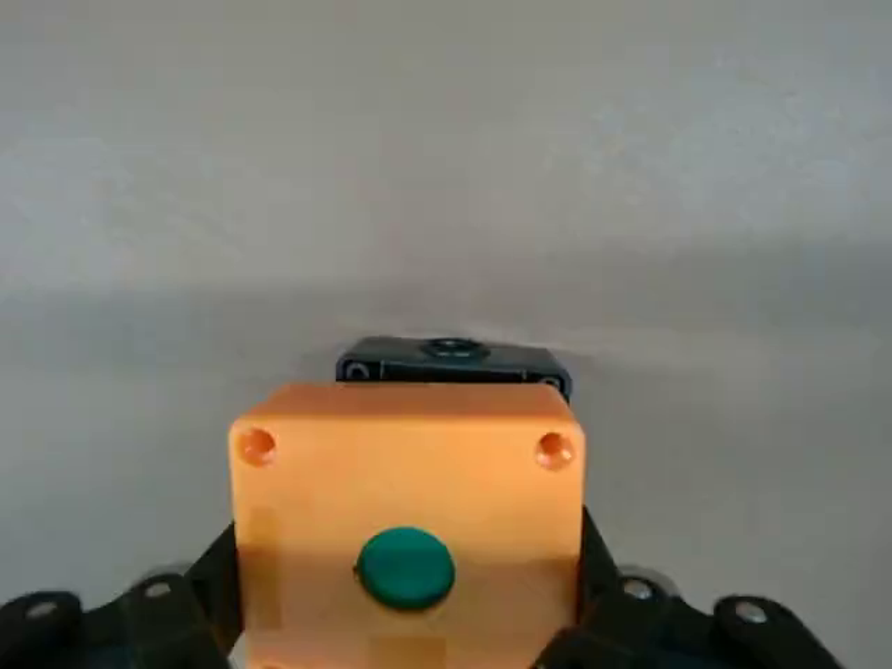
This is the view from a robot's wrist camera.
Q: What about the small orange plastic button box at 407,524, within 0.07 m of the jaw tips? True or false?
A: True
